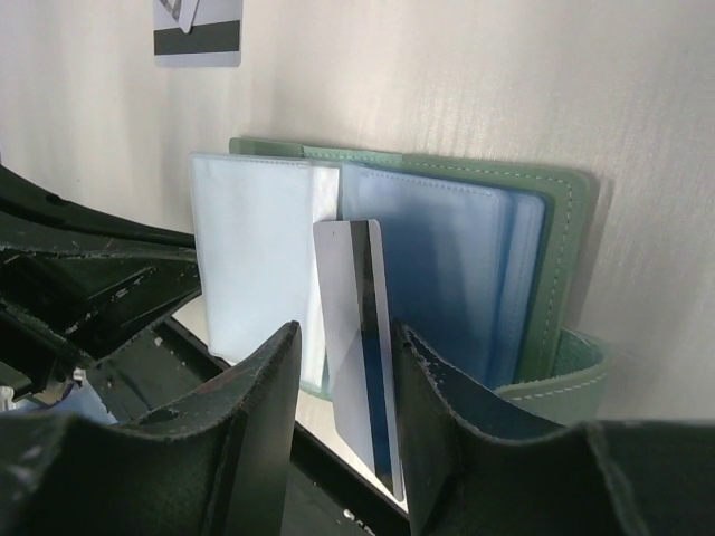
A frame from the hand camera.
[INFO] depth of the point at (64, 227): 0.181m.
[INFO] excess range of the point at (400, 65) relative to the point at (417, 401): 0.049m.
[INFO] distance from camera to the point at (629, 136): 0.102m.
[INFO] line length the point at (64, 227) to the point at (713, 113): 0.217m.
